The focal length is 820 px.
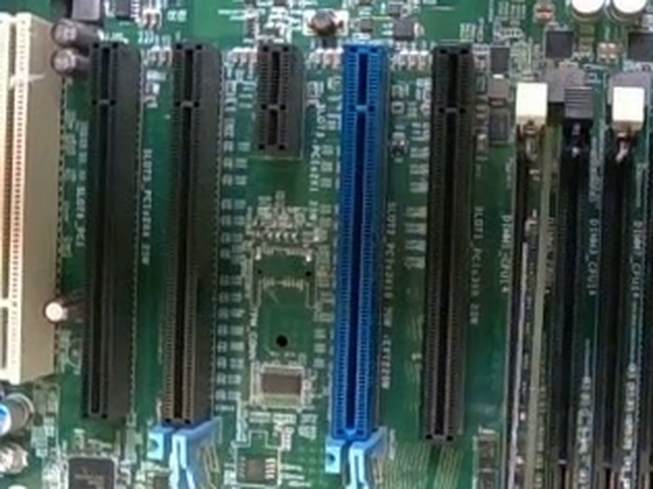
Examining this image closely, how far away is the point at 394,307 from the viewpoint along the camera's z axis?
0.643 ft

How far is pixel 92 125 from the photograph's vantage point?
203 mm

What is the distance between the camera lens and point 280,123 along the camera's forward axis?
7.59 inches

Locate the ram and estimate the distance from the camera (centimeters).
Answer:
(523, 347), 18.7 centimeters

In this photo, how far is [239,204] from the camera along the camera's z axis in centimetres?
20.5

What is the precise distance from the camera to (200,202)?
0.201 meters

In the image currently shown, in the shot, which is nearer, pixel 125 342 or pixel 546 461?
pixel 546 461

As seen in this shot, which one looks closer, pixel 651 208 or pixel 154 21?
pixel 651 208

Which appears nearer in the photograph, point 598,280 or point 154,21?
point 598,280

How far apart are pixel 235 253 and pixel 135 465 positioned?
0.193 ft

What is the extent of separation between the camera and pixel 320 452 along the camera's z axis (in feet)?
0.660

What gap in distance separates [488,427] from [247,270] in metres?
0.070

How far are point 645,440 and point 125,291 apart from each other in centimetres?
12.9

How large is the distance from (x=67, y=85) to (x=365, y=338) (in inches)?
3.81

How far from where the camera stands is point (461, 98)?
183 mm

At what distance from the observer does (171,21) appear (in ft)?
0.681

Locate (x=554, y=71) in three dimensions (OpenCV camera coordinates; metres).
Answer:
(0.053, -0.040, 0.184)

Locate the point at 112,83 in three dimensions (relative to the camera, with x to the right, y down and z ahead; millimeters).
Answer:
(-50, -38, 202)
